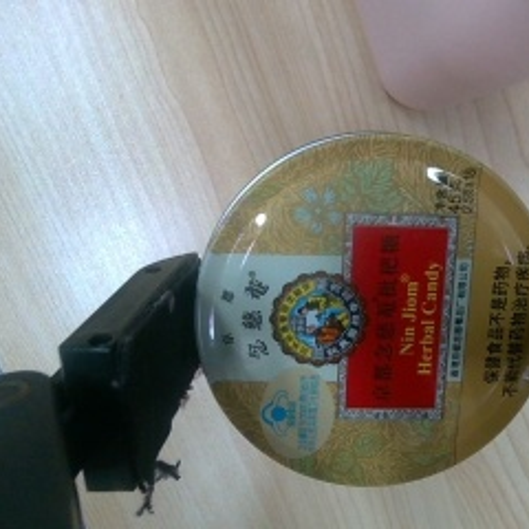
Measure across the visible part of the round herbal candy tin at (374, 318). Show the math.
Actual span ≈ 6.3 cm
Endpoints: (374, 133), (374, 483)
Span in pixels = 483 − 133 = 350 px
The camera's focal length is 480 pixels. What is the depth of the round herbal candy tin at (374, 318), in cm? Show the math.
Distance from the camera = focal length × actual span ÷ span in pixels = 480 × 6.3 ÷ 350 = 8.6 cm
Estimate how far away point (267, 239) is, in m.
0.080
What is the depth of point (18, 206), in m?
0.199
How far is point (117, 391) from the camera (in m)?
0.065
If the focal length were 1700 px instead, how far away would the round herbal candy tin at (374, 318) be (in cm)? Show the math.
Distance from the camera = focal length × actual span ÷ span in pixels = 1700 × 6.3 ÷ 350 = 30.6 cm
